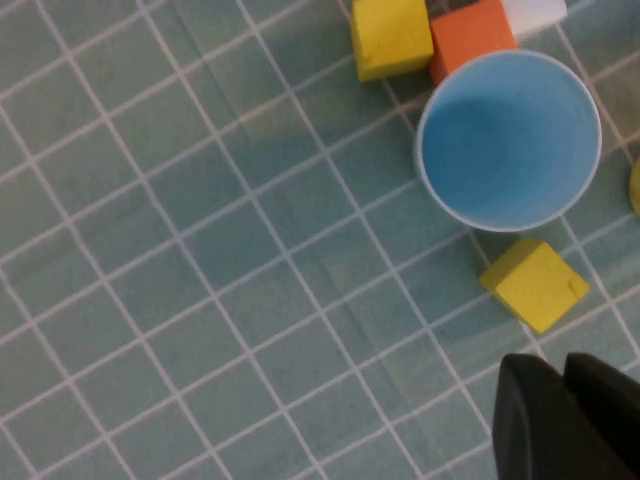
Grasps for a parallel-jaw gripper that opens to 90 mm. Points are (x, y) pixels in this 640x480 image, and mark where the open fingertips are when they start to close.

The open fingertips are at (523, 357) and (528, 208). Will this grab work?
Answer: No

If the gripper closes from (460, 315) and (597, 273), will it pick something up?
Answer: Yes

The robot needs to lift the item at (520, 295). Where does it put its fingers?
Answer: [[468, 332], [584, 233]]

